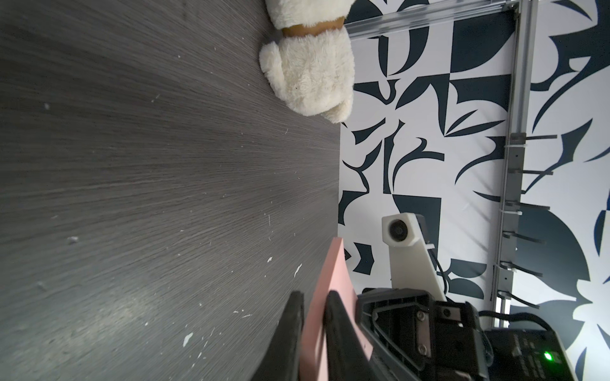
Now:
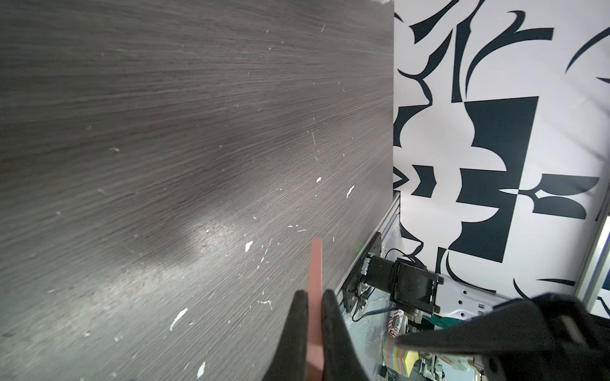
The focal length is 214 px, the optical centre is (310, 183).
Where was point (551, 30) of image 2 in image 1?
[443, 154]
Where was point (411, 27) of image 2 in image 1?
[353, 132]
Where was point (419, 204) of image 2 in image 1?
[359, 280]
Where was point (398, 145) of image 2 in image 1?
[342, 223]
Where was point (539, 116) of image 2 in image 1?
[443, 213]
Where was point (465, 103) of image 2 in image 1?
[393, 195]
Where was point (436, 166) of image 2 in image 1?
[373, 245]
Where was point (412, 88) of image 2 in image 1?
[354, 177]
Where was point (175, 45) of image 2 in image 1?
[161, 144]
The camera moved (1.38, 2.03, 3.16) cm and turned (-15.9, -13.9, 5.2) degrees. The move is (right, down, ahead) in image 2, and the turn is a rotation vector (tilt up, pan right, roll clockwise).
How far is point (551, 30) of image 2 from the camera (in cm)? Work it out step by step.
In image 1: (443, 154)
Lens distortion: small, but non-square pixels can throw off triangulation
Estimated depth ≈ 41.9 cm
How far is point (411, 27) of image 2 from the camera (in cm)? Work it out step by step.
In image 1: (353, 132)
Lens distortion: small, but non-square pixels can throw off triangulation
Estimated depth ≈ 54.6 cm
